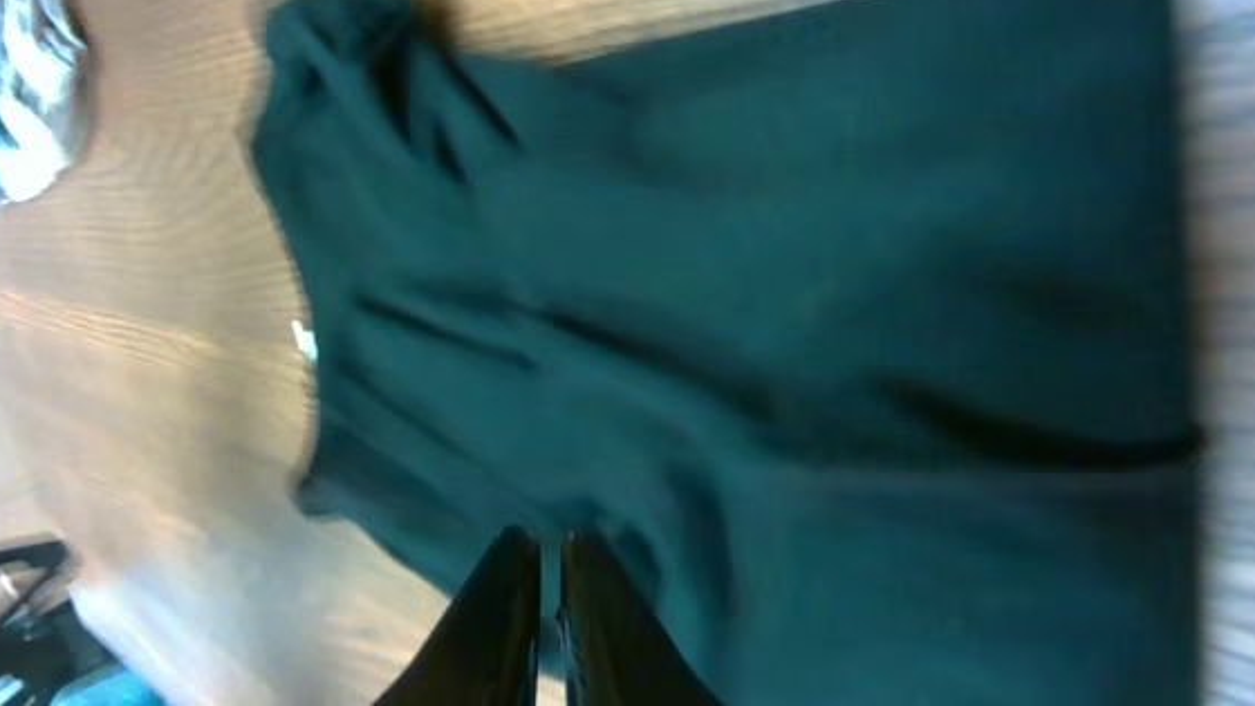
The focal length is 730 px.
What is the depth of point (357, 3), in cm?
25.1
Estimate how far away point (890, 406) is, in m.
0.183
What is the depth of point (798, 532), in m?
0.204
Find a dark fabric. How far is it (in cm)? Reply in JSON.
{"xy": [745, 272], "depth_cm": 19.9}
